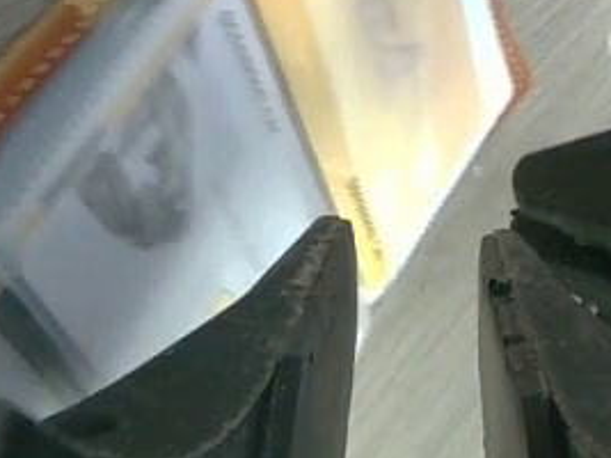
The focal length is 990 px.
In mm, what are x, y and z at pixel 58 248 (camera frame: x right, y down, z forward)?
(-28, 2, 121)

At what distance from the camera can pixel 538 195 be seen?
167 mm

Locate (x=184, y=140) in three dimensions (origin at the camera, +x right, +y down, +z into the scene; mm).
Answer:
(-16, -12, 138)

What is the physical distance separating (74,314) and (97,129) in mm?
23

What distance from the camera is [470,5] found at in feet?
0.682

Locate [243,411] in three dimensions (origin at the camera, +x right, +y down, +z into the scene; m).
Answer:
(-0.004, 0.014, 0.079)

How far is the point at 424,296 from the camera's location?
0.254 m

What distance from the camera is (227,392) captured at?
3.31 inches

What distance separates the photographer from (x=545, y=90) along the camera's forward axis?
295 mm

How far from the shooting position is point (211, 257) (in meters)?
0.148

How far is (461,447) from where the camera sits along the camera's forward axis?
29.9 centimetres

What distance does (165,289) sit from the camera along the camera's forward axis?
140 millimetres

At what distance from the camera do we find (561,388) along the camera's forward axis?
0.081 metres
